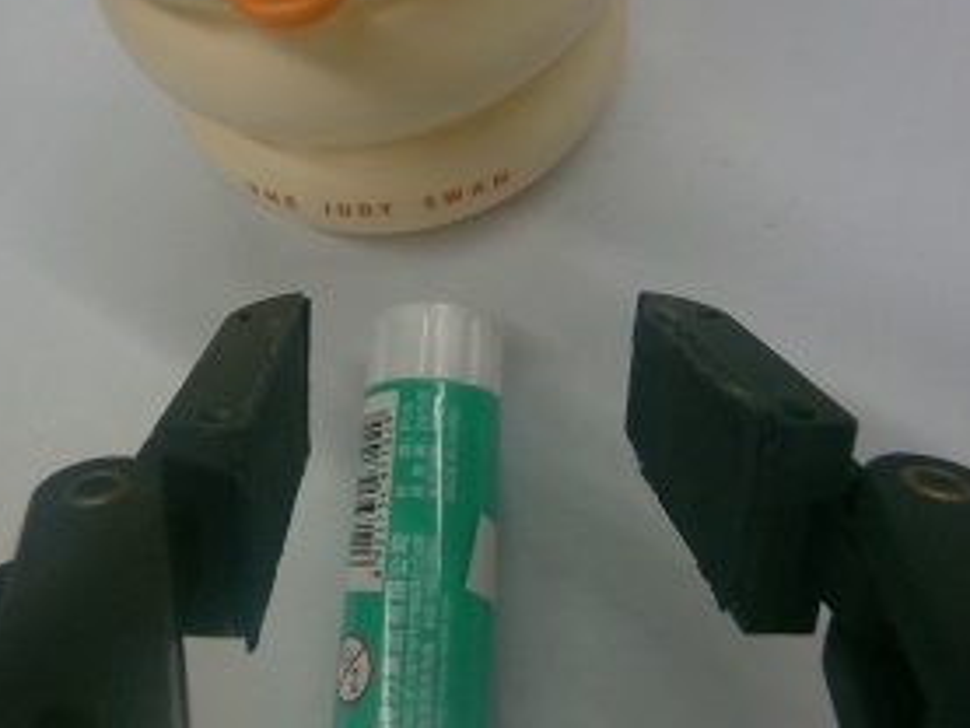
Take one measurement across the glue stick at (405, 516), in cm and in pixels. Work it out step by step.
True size ≈ 2.3 cm
Edges: (353, 514), (493, 520)
Size in pixels = sqrt((493 - 353)^2 + (520 - 514)^2) = 140 px
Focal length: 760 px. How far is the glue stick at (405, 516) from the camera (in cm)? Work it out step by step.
Distance from the camera = focal length * true size / size in pixels = 760 * 2.3 / 140 = 12.5 cm
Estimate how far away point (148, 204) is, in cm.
18.7
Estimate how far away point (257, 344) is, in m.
0.089
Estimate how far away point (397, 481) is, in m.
0.124
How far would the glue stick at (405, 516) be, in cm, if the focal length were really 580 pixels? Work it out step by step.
Distance from the camera = focal length * true size / size in pixels = 580 * 2.3 / 140 = 9.5 cm
